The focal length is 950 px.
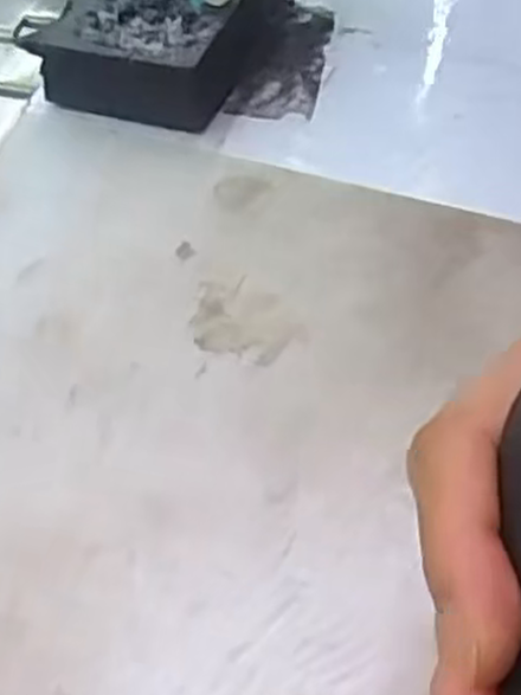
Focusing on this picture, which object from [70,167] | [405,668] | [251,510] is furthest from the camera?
[70,167]

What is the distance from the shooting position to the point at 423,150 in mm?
394

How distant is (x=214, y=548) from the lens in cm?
28.7

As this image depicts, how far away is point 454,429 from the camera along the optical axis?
0.205 metres

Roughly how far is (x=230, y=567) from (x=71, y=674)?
54mm

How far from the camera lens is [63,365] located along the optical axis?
329 millimetres

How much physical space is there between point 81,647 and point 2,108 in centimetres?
32.5

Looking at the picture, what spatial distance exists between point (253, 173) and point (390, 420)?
12.7cm

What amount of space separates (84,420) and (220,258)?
3.30 inches

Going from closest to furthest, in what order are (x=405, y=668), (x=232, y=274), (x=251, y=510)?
1. (x=405, y=668)
2. (x=251, y=510)
3. (x=232, y=274)

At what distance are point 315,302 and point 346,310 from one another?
1.1cm

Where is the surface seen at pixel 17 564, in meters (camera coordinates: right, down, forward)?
(-0.073, 0.065, 0.283)

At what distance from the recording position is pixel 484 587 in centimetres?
18.3

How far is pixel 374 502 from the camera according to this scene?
0.976 ft

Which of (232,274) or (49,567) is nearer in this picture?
(49,567)

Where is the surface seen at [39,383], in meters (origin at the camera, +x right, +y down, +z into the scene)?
(-0.076, 0.012, 0.324)

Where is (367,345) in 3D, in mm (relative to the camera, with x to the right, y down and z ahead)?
(37, -1, 334)

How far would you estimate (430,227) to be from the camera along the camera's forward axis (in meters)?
0.368

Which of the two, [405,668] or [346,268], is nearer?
[405,668]

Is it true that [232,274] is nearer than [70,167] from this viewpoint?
Yes

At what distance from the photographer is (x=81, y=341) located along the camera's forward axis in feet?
1.101

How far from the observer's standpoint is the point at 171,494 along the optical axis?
298mm

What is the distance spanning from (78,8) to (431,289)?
19.6cm
